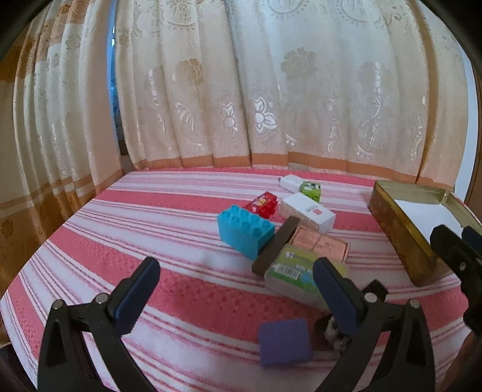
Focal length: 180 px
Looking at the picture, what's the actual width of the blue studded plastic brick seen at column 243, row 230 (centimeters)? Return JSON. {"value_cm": 6.4}
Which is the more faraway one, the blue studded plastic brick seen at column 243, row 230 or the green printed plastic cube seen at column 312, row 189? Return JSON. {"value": "green printed plastic cube"}
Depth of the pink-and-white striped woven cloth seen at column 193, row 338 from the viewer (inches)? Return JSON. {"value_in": 5.1}
